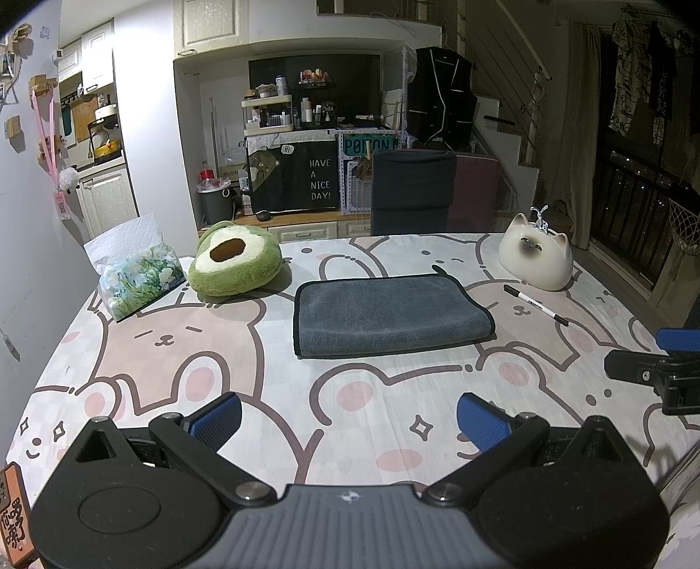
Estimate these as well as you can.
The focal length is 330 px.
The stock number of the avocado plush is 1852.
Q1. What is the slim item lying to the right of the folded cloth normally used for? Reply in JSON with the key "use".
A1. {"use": "writing or drawing"}

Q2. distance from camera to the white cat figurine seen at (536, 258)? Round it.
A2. I'd say 0.6m.

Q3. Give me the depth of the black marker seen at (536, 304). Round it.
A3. It's about 0.5m away.

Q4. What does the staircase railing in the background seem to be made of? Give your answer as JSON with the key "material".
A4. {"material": "metal"}

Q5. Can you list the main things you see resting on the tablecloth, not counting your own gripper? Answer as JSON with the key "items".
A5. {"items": ["pack of tissues", "avocado plush", "folded grey towel", "black and white marker", "white cat-shaped object"]}

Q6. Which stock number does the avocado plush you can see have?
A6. The avocado plush has stock number 1852.

